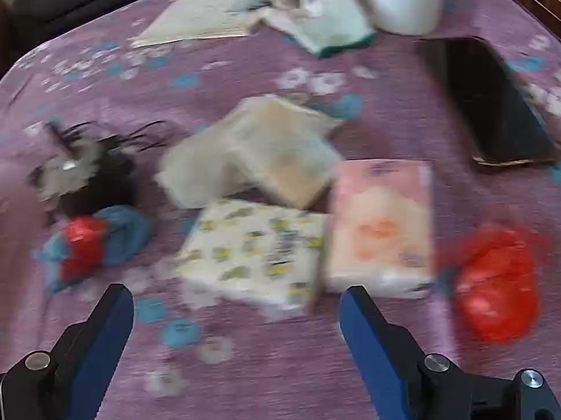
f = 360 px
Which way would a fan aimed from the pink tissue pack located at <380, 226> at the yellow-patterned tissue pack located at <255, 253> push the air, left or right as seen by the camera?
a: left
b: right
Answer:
a: left
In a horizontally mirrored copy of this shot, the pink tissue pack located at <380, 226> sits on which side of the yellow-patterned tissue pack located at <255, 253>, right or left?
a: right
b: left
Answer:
b: left
